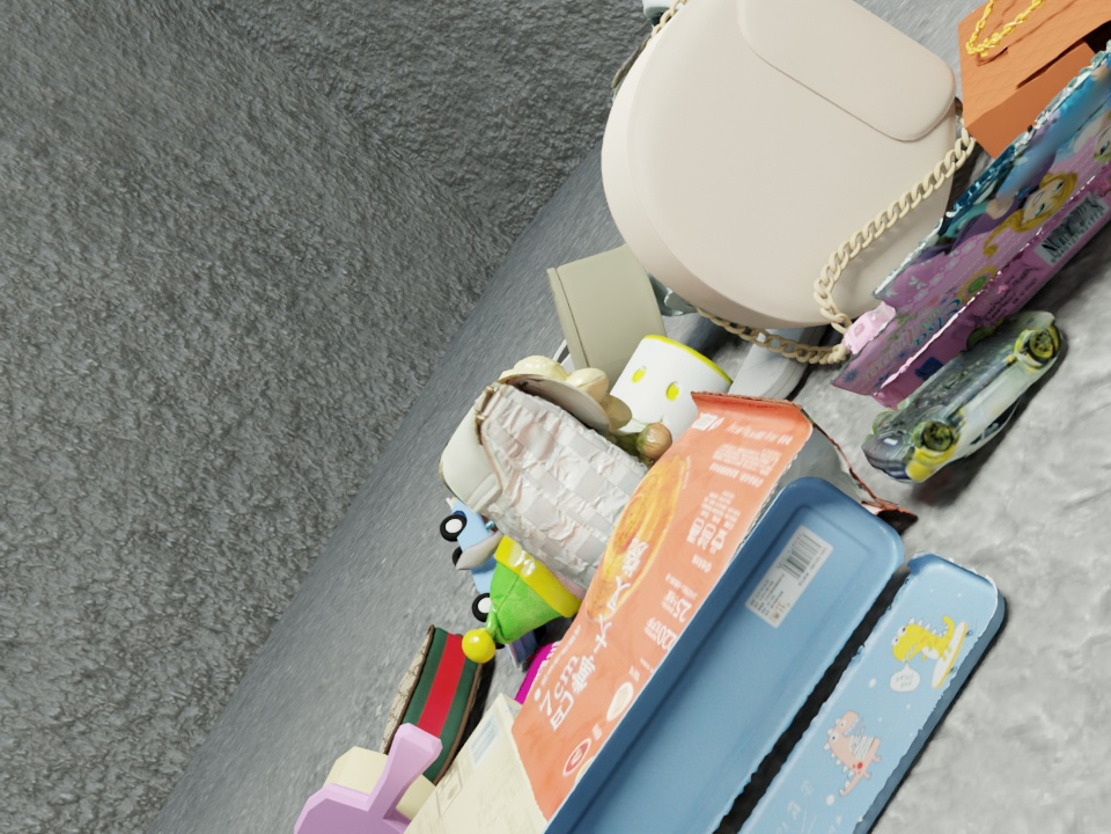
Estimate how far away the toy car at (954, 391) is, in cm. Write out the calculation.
Edge pixels: (877, 469), (1060, 330)
Real size ≈ 10.5 cm
Size in the image = √((1060 − 877)² + (469 − 330)²) = 230 px
Focal length ≈ 1060 px
Distance = focal length × real size / size in the image = 1060 × 10.5 / 230 = 48.4 cm
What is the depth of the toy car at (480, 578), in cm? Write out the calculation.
Edge pixels: (449, 496), (521, 667)
Real size ≈ 14.9 cm
Size in the image = √((521 − 449)² + (667 − 496)²) = 186 px
Distance = focal length × real size / size in the image = 1060 × 14.9 / 186 = 84.9 cm
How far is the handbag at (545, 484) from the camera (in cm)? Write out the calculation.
Edge pixels: (471, 405), (616, 525)
Real size ≈ 12.1 cm
Size in the image = √((616 − 471)² + (525 − 405)²) = 188 px
Distance = focal length × real size / size in the image = 1060 × 12.1 / 188 = 68.2 cm
